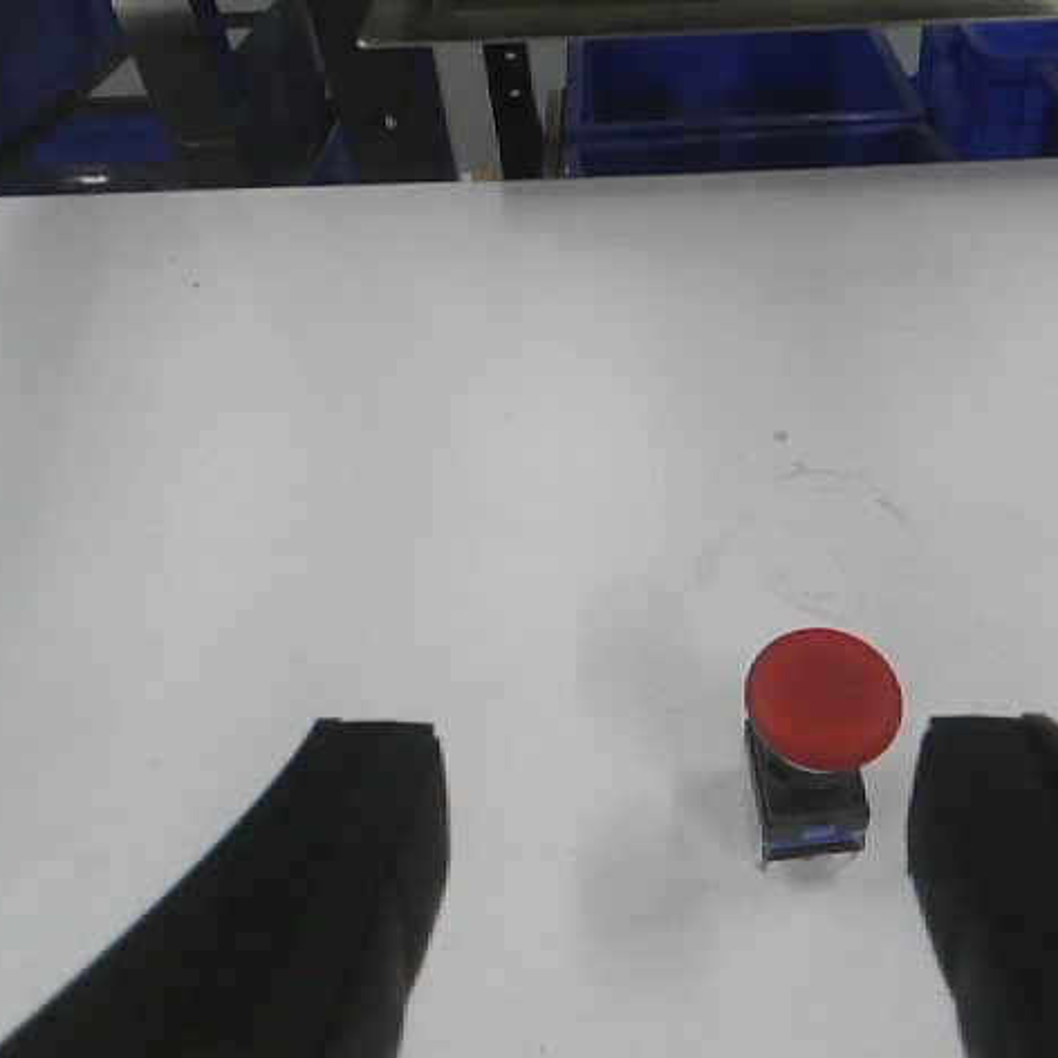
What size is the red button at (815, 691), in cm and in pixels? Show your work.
Actual span ≈ 3.8 cm
Edges: (769, 644), (878, 754)
Span in the image = √((878 − 769)² + (754 − 644)²) = 155 px
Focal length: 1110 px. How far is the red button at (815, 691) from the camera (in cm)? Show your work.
Depth = focal length × actual span ÷ span in the image = 1110 × 3.8 ÷ 155 = 27.2 cm
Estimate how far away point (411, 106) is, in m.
0.628
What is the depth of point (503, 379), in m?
0.440
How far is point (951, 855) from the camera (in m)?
0.099
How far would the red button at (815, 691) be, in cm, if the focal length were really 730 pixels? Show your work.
Depth = focal length × actual span ÷ span in the image = 730 × 3.8 ÷ 155 = 17.9 cm
